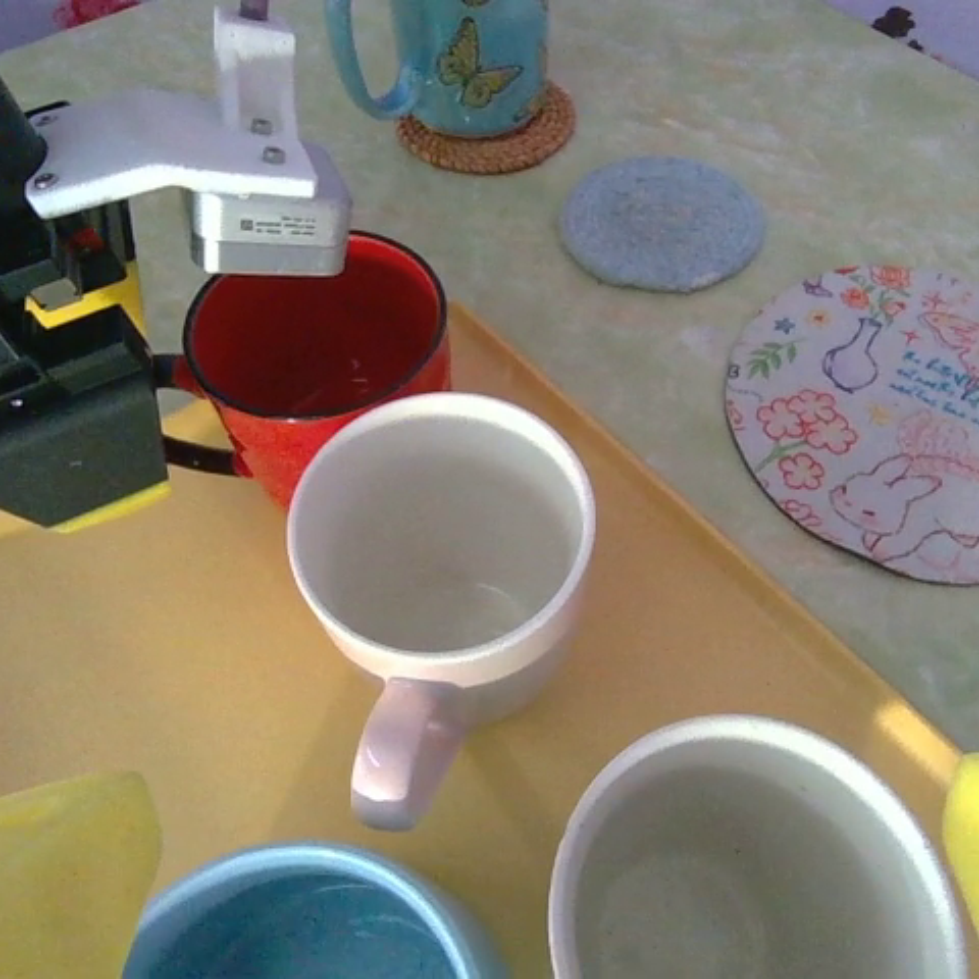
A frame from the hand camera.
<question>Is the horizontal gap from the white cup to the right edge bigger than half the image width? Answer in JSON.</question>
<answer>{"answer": "no"}</answer>
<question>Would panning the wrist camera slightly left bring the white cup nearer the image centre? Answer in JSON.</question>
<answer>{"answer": "no"}</answer>
